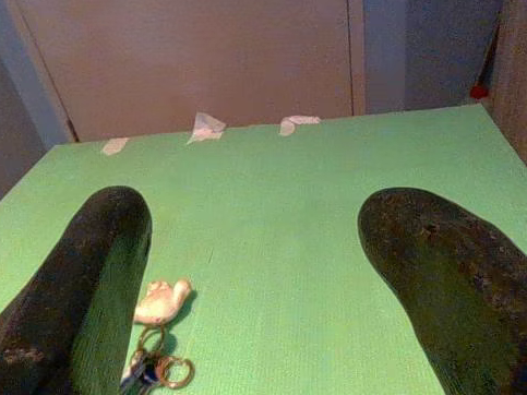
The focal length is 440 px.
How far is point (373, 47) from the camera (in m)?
1.042
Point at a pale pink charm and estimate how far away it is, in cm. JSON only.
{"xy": [163, 300], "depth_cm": 33.7}
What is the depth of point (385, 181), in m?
0.439
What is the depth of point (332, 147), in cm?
52.0
